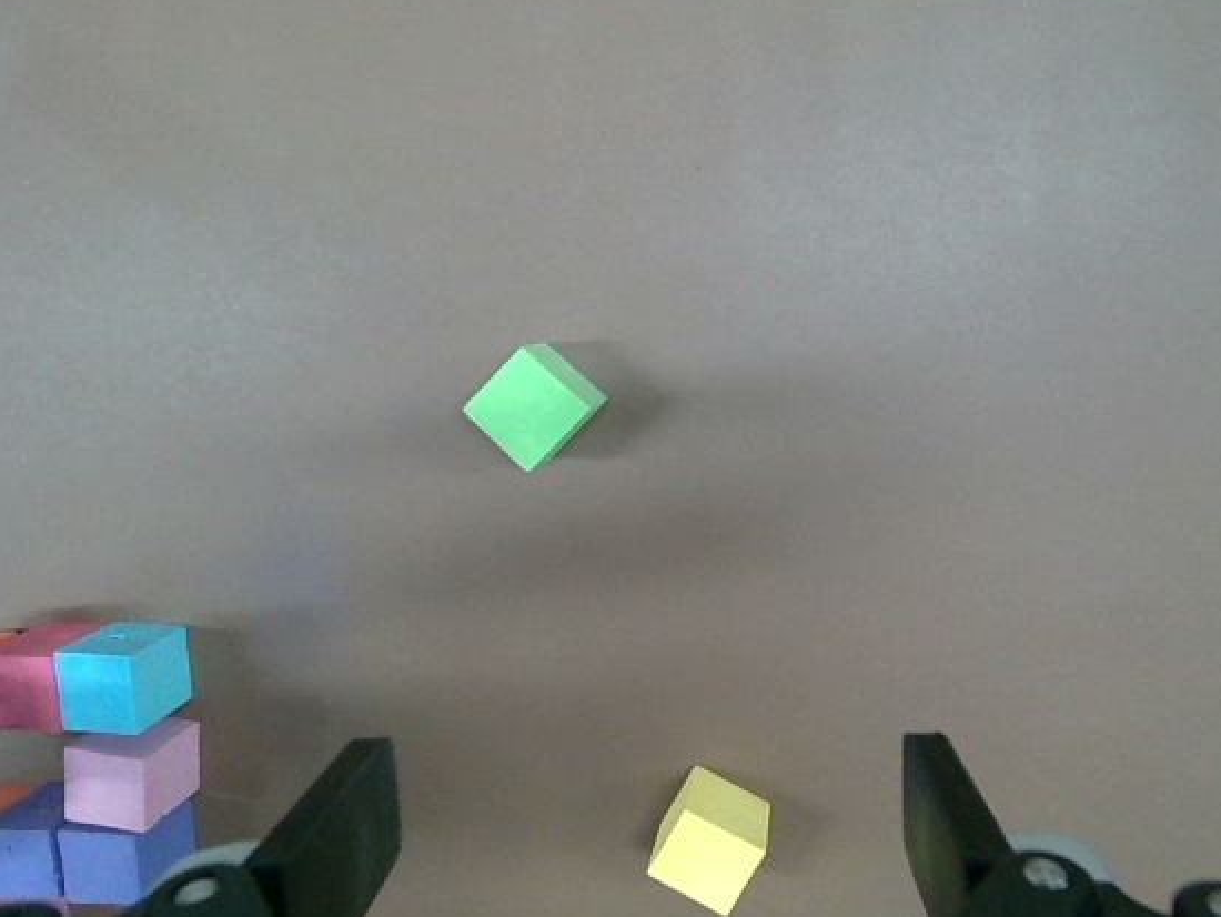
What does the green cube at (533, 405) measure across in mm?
about 74 millimeters
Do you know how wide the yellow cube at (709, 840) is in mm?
about 73 millimeters
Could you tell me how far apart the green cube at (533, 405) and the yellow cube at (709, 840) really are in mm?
about 322 millimeters
